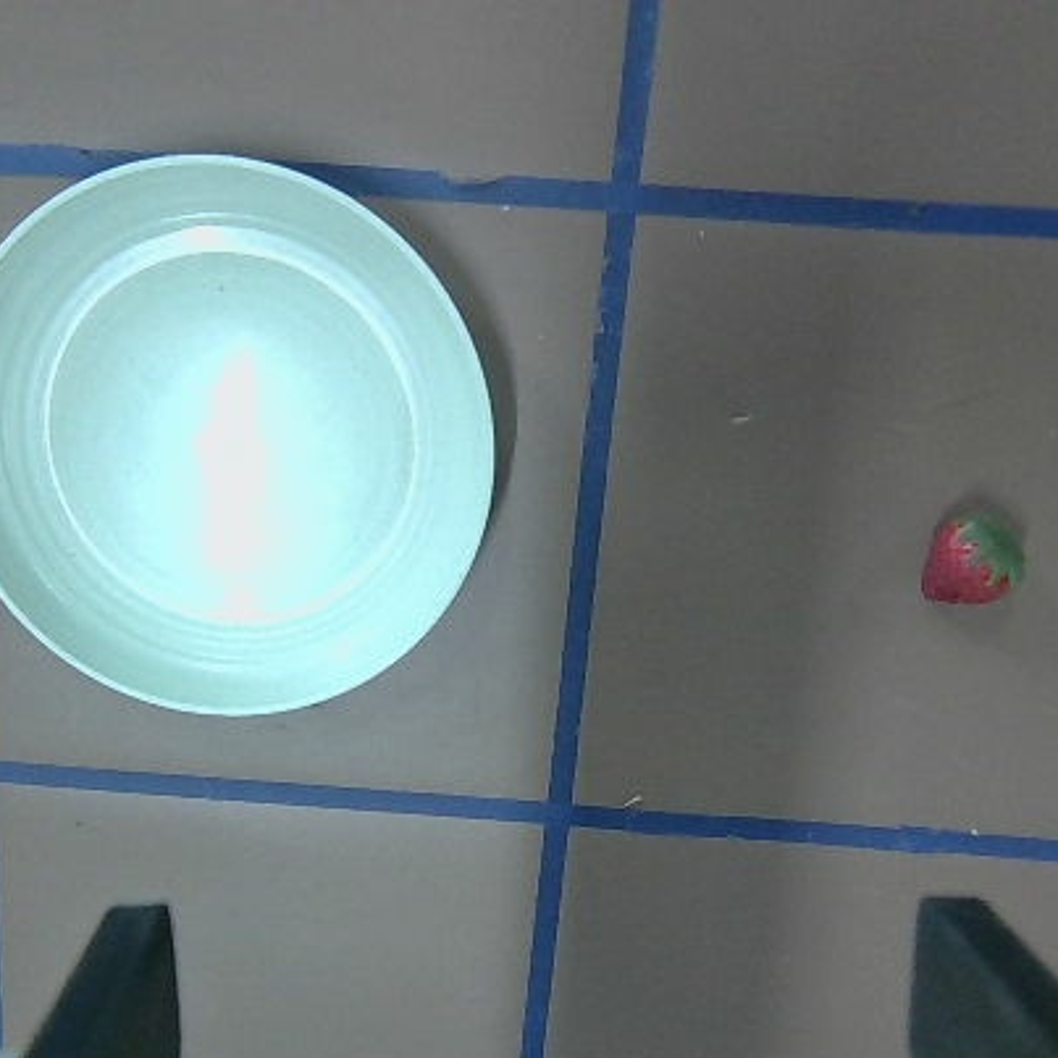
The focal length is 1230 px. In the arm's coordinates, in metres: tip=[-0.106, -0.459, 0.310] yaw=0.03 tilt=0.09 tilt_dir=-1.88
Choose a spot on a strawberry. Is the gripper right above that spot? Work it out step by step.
Strawberry: at (972, 565)
Spot straight below the gripper: (528, 491)
Gap right in the picture: about 0.152 m
Gap up in the picture: about -0.023 m
Picture right, in the arm's axes = (cos(yaw), sin(yaw)) = (cos(0.03), sin(0.03)) = (1.000, 0.030)
Picture up, in the arm's axes = (-sin(yaw), cos(yaw)) = (-0.030, 1.000)
Move = gap right * picture right + gap up * picture up = 0.152 * (1.000, 0.030) + (-0.023) * (-0.030, 1.000) = (0.153, -0.018) m
Target = tip + move = (-0.106, -0.459) + (0.153, -0.018) = (0.047, -0.477) m
Distance to move = sqrt(0.153^2 + (-0.018)^2) = 0.154 m
Lined up (within 0.02 m)? 0.154 >= 0.02, so no
